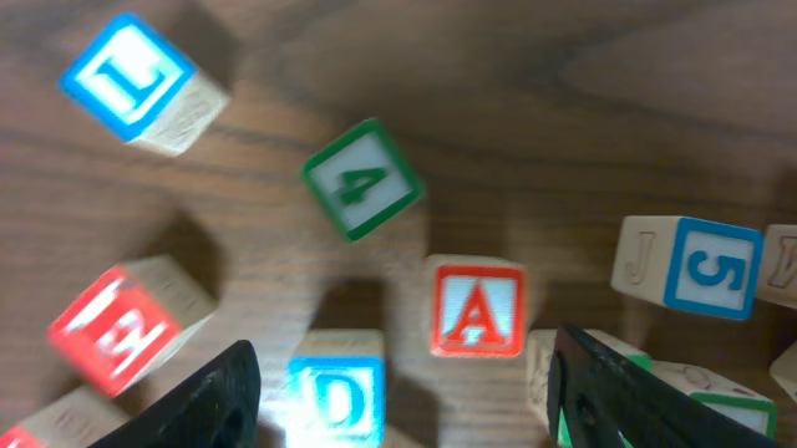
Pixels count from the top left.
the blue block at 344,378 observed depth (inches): 5
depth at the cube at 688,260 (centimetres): 13
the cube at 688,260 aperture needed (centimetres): 3
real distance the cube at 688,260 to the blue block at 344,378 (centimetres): 12
